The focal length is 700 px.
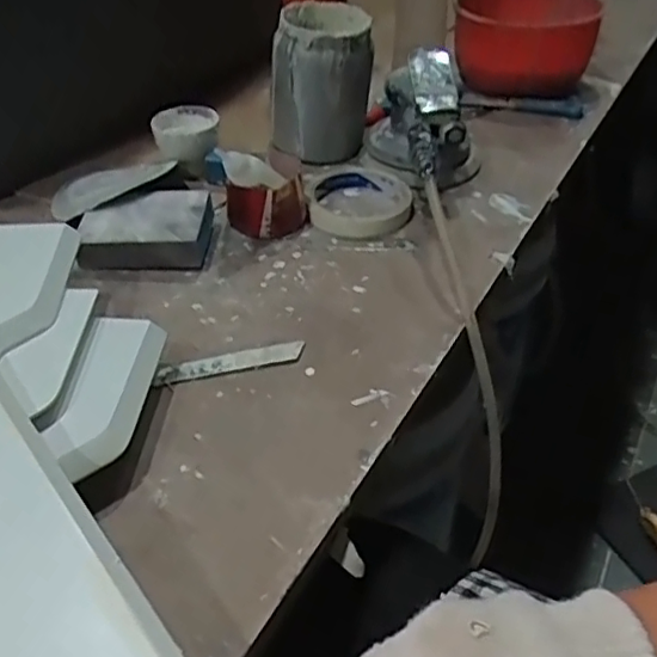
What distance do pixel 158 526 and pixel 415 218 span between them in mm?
372

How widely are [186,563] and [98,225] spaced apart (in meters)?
0.305

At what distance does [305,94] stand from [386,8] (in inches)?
9.80

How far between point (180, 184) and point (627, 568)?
3.616 feet

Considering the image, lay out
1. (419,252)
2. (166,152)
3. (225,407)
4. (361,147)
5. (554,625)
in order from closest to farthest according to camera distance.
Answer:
(554,625) < (225,407) < (419,252) < (166,152) < (361,147)

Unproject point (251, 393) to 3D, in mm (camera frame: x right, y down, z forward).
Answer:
(-50, 42, 448)

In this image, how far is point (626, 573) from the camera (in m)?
1.277

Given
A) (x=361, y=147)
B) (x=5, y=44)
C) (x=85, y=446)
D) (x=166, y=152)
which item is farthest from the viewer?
(x=5, y=44)

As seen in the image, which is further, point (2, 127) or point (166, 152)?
point (2, 127)

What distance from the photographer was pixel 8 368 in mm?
391

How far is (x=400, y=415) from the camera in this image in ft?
1.437

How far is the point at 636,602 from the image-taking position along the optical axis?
286 mm

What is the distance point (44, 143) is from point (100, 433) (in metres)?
0.870

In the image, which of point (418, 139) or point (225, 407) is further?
point (418, 139)

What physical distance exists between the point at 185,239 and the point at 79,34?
1.832 feet

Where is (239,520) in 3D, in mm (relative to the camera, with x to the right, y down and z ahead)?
(-48, 104, 377)

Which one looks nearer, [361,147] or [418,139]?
[418,139]

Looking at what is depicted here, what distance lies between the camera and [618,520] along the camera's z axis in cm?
136.6

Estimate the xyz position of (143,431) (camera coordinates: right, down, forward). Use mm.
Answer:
(-111, 62, 417)

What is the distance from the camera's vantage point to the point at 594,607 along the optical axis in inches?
11.06

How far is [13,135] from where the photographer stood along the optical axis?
111.4cm

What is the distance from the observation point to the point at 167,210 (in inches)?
22.24

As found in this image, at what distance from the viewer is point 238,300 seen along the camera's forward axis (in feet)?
1.704
